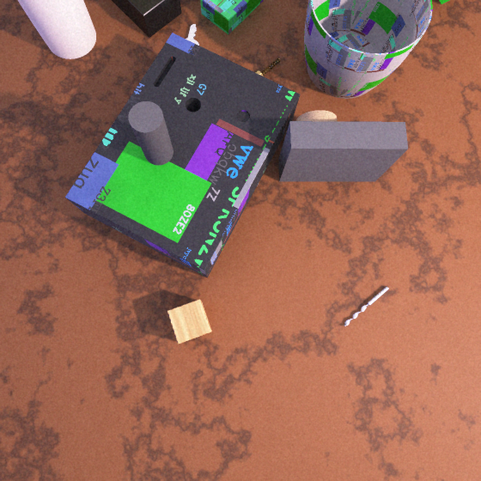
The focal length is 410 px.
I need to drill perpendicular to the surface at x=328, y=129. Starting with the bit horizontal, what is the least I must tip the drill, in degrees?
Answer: 90
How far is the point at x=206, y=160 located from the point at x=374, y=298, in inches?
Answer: 8
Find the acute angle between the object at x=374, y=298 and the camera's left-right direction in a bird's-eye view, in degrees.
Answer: 39
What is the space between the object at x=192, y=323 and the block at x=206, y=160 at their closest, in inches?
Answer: 1
